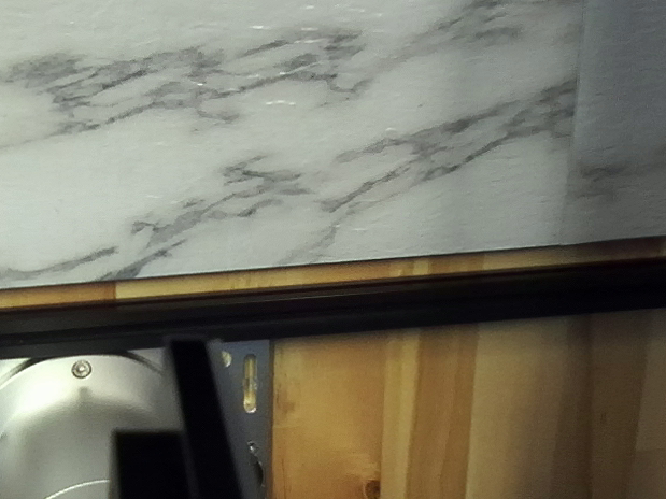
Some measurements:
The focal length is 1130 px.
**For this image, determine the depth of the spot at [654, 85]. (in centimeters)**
58 centimeters

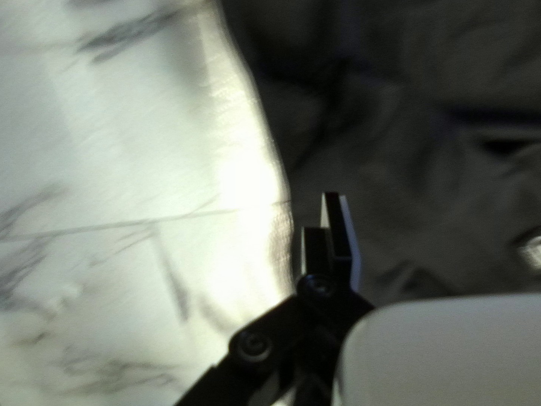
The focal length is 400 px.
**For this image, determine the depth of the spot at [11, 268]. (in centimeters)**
26 centimeters

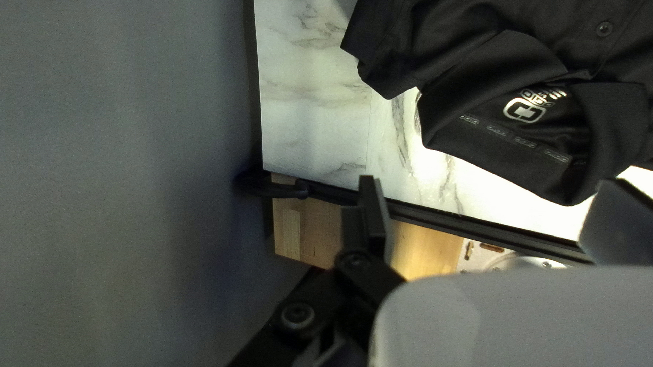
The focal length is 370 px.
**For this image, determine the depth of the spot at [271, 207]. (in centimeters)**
64 centimeters

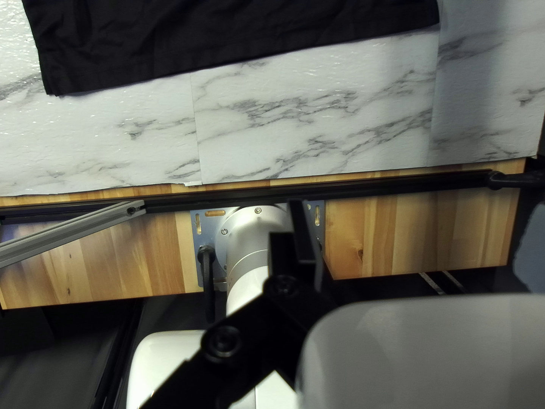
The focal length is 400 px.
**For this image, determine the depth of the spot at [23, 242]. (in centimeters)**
41 centimeters

